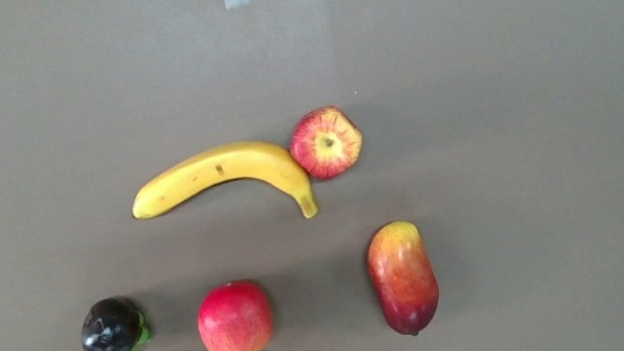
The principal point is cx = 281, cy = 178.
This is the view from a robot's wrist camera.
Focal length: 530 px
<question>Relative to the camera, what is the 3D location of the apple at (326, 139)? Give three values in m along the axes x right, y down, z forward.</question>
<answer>(0.042, -0.037, 0.494)</answer>
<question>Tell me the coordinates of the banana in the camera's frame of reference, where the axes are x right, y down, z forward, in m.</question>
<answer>(-0.041, -0.018, 0.518)</answer>
